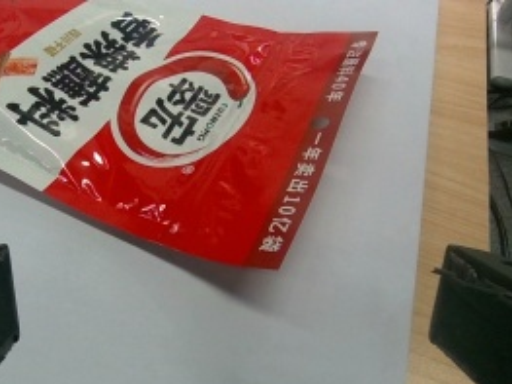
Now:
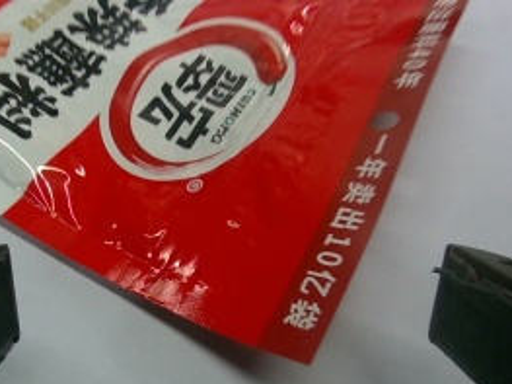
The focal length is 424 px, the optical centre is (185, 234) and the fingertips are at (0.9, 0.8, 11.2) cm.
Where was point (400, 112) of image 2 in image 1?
[329, 117]
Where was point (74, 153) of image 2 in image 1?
[93, 147]
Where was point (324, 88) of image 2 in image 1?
[277, 102]
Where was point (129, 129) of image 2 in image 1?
[134, 131]
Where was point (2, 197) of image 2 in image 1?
[41, 179]
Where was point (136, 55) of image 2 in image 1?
[134, 77]
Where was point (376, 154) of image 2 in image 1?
[315, 145]
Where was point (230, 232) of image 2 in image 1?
[216, 199]
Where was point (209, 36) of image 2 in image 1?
[189, 64]
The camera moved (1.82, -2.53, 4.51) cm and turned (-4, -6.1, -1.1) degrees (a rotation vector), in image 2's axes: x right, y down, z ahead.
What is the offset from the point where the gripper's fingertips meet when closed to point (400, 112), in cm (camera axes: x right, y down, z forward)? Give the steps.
Same point in image 1: (329, 117)
Lens distortion: small
Without the rotation = (329, 117) rotated by (4, 6.1, 1.1) degrees = (388, 82)
Parallax in y = 82 - 112 = -30 px
Pixels from centre = 82 - 234 = -152 px
Depth = (focal length * move down - pixels from centre * move ahead) / parallax = (424 * (-2.53) - (-152) * 4.51) / (-30) = (-1072.72 - (-685.52)) / (-30) = -387.2 / (-30) = 12.9 cm
Right of the camera = (x - centre x) * depth / focal length = (400 - 185) * 12.9 / 424 = 6.5 cm
Down from the camera = (y - centre y) * depth / focal length = (112 - 234) * 12.9 / 424 = -3.7 cm
Offset = (right, down, depth) - fingertips = (6.5, -3.7, 12.9) - (0.9, 0.8, 11.2) = (5.6, -4.5, 1.7) cm
Between the fingers? no
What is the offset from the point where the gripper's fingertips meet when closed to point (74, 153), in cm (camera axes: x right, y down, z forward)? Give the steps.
Same point in image 1: (93, 147)
Lens distortion: small
Without the rotation = (93, 147) rotated by (4, 6.1, 1.1) degrees = (140, 116)
Parallax in x = 140 - 74 = 66 px
Pixels from centre = 140 - 185 = -45 px
Depth = (focal length * move right - pixels from centre * move ahead) / parallax = (424 * 1.82 - (-45) * 4.51) / 66 = (771.68 - (-202.95)) / 66 = 974.63 / 66 = 14.8 cm
Right of the camera = (x - centre x) * depth / focal length = (74 - 185) * 14.8 / 424 = -3.9 cm
Down from the camera = (y - centre y) * depth / focal length = (153 - 234) * 14.8 / 424 = -2.8 cm
Offset = (right, down, depth) - fingertips = (-3.9, -2.8, 14.8) - (0.9, 0.8, 11.2) = (-4.8, -3.6, 3.6) cm
Between the fingers? no
